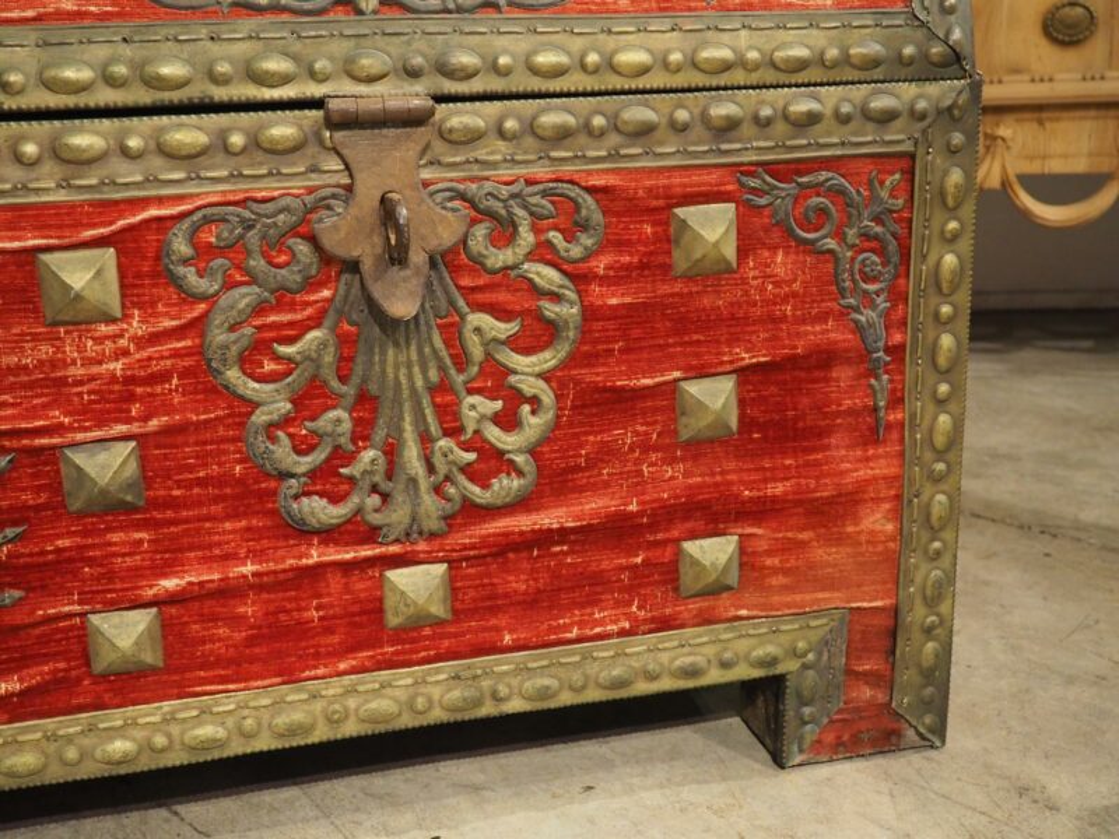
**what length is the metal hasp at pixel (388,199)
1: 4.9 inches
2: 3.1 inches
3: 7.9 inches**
1: 4.9 inches

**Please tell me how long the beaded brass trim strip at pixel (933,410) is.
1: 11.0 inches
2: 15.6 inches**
2: 15.6 inches

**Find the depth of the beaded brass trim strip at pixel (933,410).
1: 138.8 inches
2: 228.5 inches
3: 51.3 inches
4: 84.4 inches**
3: 51.3 inches

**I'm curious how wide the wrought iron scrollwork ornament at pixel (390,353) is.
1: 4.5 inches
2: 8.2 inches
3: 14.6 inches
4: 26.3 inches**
2: 8.2 inches

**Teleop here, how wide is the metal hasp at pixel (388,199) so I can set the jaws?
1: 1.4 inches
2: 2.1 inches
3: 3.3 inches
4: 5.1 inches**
3: 3.3 inches

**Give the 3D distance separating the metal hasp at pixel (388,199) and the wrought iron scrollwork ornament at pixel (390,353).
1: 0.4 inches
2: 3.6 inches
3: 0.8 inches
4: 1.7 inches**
2: 3.6 inches

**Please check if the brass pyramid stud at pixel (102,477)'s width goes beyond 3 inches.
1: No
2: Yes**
1: No

